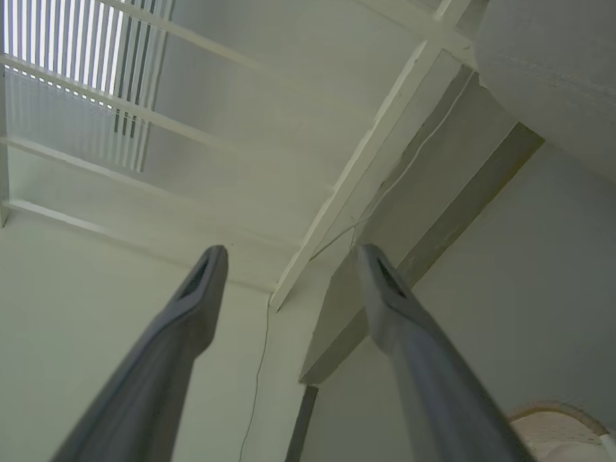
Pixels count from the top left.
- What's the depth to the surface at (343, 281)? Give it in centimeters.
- about 103.9 cm
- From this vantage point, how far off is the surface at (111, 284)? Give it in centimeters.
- about 89.4 cm
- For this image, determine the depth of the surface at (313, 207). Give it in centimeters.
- about 111.4 cm
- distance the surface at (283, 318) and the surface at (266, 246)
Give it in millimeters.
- about 244 mm
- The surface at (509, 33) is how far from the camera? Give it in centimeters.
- about 30.1 cm
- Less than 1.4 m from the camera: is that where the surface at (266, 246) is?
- yes
